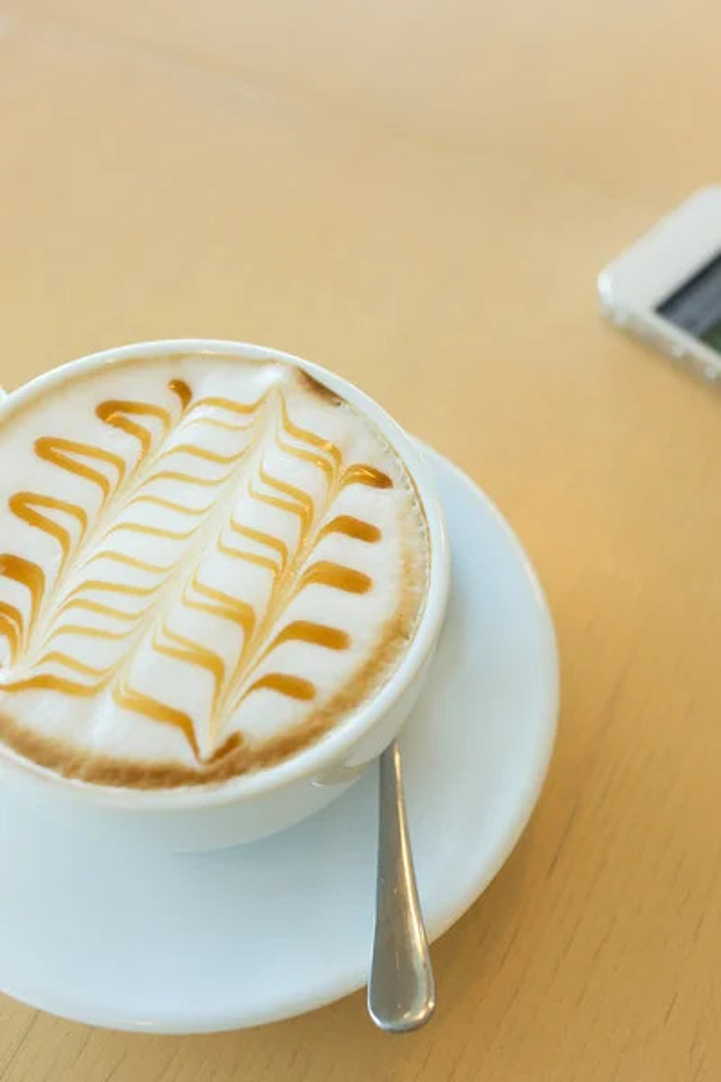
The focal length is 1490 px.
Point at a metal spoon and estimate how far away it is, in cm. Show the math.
Pixel: (397, 916)
Opposite edges: (390, 747), (404, 1032)
Size in the image = sqrt((404 - 390)**2 + (1032 - 747)**2) = 285 px
Real size ~ 6.3 cm
Depth = focal length * real size / size in the image = 1490 * 6.3 / 285 = 32.9 cm
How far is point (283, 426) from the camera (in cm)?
37.6
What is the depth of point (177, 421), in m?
0.38
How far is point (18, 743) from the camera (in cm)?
32.2
